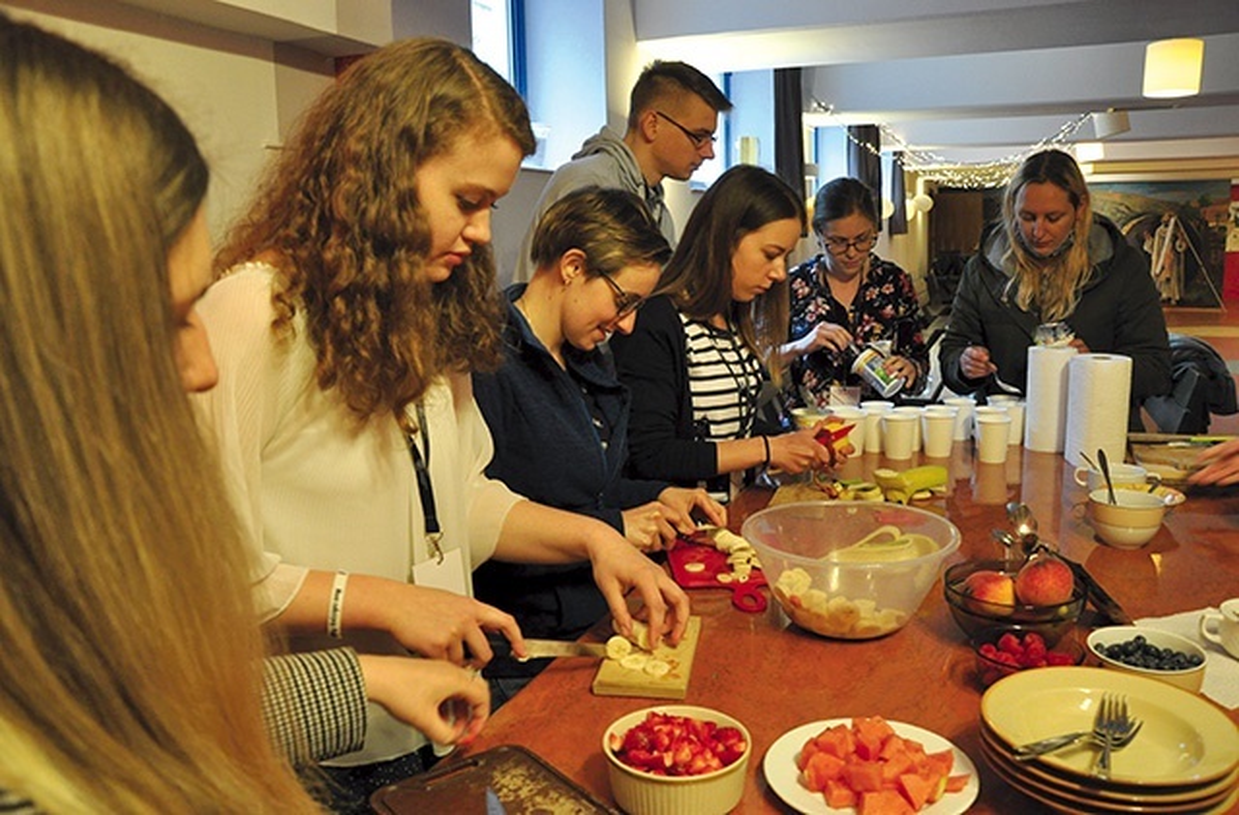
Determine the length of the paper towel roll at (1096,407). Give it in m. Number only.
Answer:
0.22
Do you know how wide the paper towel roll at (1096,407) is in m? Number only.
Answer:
0.12
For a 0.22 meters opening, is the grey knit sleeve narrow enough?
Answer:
Yes
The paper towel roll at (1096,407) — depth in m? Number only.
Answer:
2.73
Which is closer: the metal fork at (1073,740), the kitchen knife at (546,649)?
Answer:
metal fork
